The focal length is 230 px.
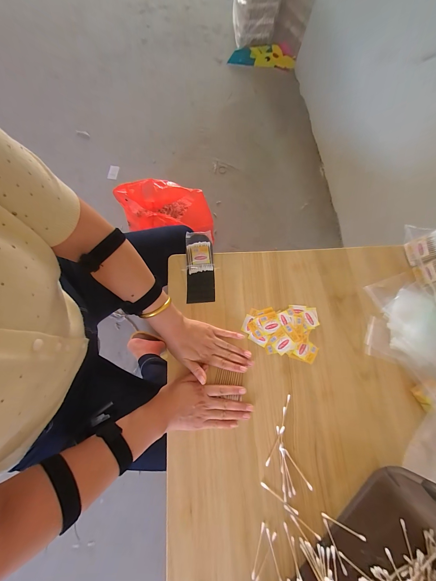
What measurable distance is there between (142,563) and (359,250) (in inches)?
48.26

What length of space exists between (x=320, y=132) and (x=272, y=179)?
0.47 meters

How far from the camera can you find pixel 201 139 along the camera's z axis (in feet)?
4.34

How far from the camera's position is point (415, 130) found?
1033 millimetres

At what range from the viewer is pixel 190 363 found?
17.30 inches

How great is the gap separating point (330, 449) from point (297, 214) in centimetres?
100.3

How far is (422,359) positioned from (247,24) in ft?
6.47

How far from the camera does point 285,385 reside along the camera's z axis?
0.47 meters

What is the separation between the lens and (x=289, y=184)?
120.0cm

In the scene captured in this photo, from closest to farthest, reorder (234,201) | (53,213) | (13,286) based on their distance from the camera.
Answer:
(13,286)
(53,213)
(234,201)

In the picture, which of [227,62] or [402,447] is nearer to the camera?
[402,447]

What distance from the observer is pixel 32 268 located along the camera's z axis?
0.684 feet

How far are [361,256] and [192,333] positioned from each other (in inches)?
17.16

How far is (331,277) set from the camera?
1.770ft

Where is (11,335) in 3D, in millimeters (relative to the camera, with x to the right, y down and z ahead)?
(-175, 38, 186)

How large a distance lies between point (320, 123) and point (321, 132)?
0.158ft

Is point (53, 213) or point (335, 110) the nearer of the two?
point (53, 213)

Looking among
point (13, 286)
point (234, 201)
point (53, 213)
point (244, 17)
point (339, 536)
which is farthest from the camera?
point (244, 17)

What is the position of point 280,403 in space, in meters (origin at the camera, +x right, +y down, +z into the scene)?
(0.117, 0.217, 0.454)

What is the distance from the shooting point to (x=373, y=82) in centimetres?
116.4

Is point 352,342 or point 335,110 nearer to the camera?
point 352,342

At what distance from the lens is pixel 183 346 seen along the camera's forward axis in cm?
43.4

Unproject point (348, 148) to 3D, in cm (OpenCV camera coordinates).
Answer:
(68.6, -75.8, 124.3)
